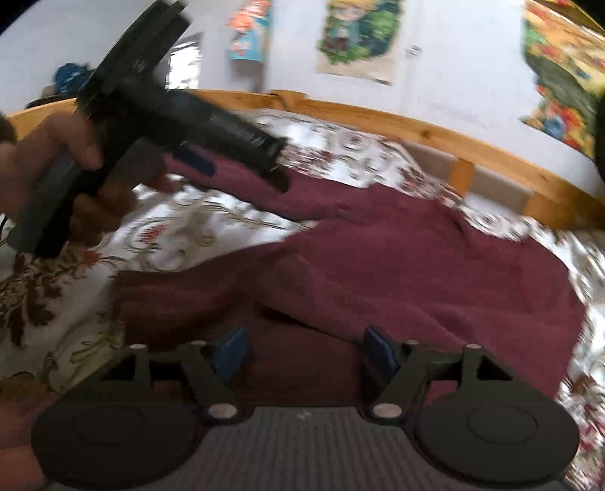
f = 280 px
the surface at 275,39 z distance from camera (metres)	0.752
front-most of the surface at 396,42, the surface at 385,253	surface at 385,253
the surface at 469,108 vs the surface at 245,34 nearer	surface at 469,108
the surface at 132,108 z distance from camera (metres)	0.123
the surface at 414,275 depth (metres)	0.320
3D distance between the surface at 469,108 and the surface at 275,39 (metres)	0.692
